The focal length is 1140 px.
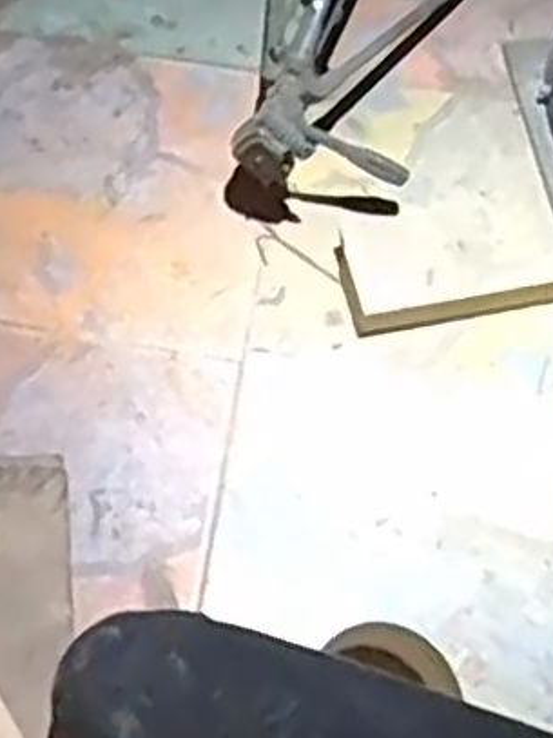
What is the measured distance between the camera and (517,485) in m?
1.17

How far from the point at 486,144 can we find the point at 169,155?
0.37 metres

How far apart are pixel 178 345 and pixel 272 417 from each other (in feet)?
0.41

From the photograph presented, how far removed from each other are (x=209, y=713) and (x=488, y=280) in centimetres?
81.5

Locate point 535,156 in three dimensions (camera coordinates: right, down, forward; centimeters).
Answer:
(30.2, -24.8, 131.7)

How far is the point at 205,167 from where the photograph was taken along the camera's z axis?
1296 mm

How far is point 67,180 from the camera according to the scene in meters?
1.28

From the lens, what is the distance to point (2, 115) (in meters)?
1.31

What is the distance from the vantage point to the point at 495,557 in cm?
113.0

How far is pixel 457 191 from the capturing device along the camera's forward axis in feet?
4.26

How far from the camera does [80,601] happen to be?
1138mm

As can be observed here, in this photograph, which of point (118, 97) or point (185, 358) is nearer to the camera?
point (185, 358)

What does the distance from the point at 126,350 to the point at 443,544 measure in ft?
1.23

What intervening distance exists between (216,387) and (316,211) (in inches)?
9.59

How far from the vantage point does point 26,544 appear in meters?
1.15

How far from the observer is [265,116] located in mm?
1161

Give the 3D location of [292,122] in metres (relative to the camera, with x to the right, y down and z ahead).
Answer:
(0.017, -0.262, 1.191)

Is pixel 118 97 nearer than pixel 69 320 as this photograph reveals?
No

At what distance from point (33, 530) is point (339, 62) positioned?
0.67 metres

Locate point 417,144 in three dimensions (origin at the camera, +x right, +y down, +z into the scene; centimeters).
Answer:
(16.4, -26.1, 130.5)
